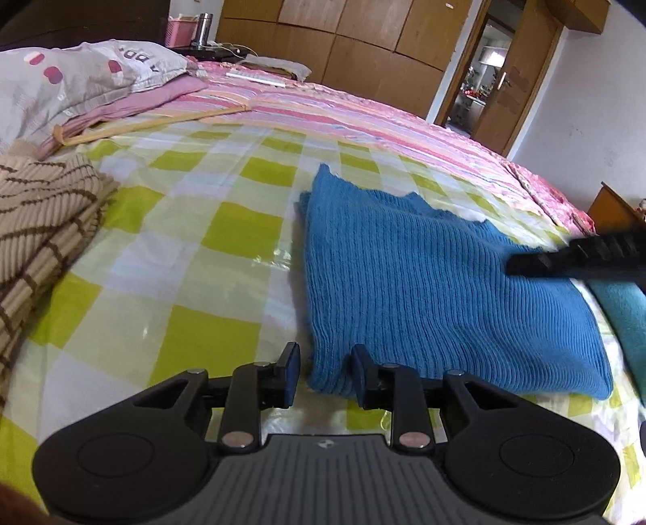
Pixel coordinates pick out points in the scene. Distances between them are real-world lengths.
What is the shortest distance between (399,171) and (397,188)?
0.077m

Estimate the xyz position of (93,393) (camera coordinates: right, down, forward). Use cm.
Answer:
(-11.9, 5.9, 11.2)

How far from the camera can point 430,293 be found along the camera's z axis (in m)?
0.210

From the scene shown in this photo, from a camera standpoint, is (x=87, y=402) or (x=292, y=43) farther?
(x=292, y=43)

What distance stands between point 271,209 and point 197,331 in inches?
5.42

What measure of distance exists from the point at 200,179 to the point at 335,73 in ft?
6.761

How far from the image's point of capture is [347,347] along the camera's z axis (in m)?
0.163

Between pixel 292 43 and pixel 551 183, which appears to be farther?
pixel 551 183

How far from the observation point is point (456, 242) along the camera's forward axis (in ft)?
0.796

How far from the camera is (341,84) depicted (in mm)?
1847

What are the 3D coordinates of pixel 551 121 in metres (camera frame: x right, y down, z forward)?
(2.216, -1.553, 2.020)

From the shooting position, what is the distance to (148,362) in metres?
0.141

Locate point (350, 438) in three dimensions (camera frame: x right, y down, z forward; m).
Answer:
(0.006, 0.035, 0.061)

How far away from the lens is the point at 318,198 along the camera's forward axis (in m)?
0.253

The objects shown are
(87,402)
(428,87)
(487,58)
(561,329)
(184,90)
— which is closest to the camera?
(87,402)

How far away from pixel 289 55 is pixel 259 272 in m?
2.191

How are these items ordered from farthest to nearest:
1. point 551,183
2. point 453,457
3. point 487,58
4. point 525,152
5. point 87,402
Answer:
point 487,58 > point 525,152 > point 551,183 > point 87,402 > point 453,457

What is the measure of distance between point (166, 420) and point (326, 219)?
0.643 ft

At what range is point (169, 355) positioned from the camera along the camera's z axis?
149mm

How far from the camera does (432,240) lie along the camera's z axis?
0.793 ft

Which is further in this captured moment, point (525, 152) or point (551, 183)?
point (525, 152)

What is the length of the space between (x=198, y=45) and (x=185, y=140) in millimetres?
1213

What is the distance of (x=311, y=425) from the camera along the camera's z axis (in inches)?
5.70
